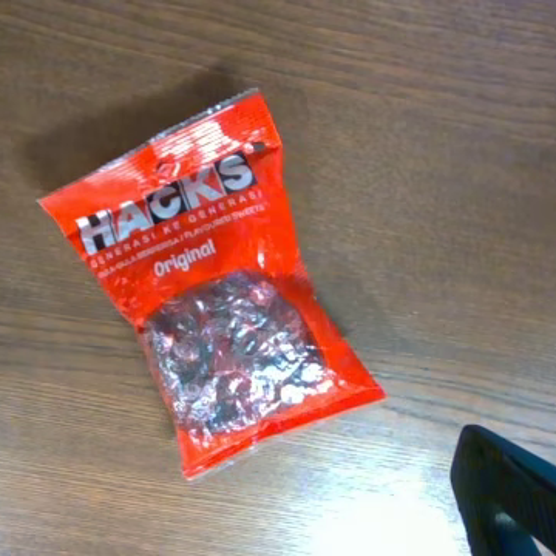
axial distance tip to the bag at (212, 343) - 5 inches
